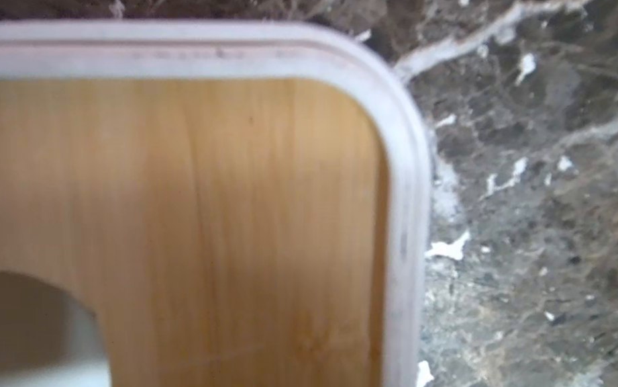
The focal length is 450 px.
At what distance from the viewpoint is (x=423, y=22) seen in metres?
0.118

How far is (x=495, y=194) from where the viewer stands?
12.8 centimetres

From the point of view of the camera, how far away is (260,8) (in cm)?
11.2

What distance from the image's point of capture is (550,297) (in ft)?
0.448

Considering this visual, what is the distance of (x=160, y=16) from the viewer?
109mm

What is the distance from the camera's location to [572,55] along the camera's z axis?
0.406ft

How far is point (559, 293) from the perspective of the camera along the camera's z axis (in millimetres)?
137

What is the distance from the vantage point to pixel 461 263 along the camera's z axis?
131mm

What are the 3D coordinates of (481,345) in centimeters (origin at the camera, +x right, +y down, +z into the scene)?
(5.0, 4.2, 13.7)

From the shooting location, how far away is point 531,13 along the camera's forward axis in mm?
121
